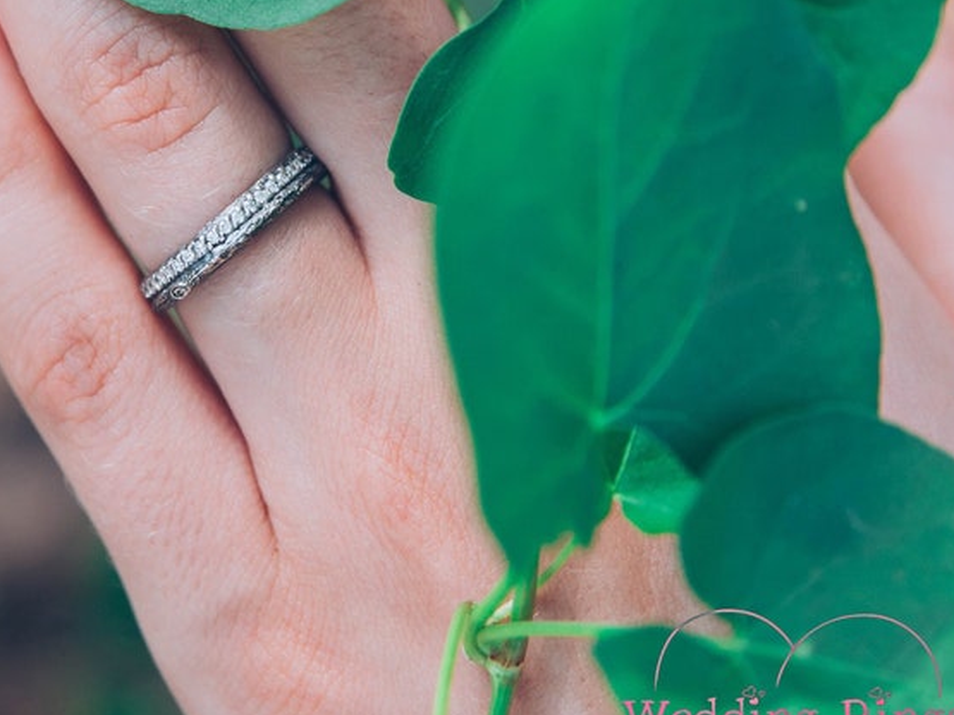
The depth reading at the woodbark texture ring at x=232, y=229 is 171 millimetres.
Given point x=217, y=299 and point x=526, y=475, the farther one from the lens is point x=217, y=299.
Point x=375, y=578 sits 173 millimetres from the camera.
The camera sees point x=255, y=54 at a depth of 174 millimetres.
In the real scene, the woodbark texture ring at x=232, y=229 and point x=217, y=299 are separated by 7 millimetres, point to point.
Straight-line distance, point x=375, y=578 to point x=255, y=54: 47 millimetres.
